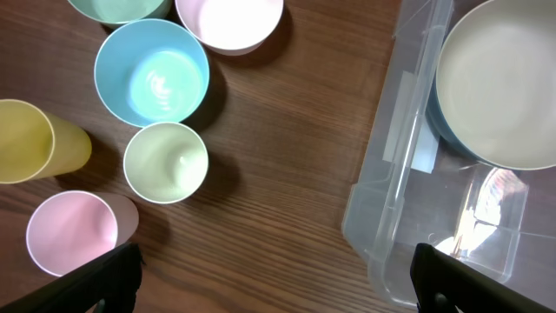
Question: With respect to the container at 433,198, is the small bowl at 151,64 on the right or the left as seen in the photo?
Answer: Left

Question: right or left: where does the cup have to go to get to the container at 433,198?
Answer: Right

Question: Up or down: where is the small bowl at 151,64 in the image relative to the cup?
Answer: Up

